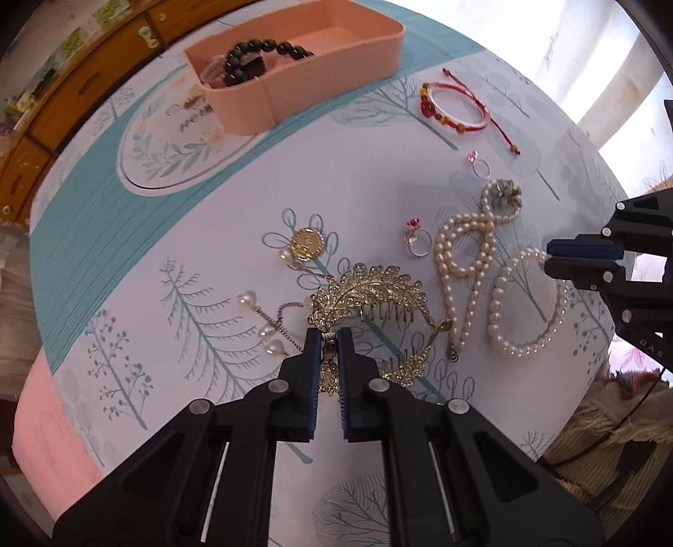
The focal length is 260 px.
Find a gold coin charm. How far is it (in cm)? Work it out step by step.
Pixel: (307, 244)
Opposite edges: (291, 252), (322, 237)
Span in pixels = √((322 − 291)² + (252 − 237)²) = 34 px
Physical span ≈ 2.0 cm
Distance = focal length × physical span / span in pixels = 260 × 2.0 / 34 = 15.3 cm
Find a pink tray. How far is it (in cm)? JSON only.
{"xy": [356, 44], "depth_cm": 13.3}
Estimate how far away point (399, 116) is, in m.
0.169
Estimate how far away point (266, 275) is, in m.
0.148
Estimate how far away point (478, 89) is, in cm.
17.6
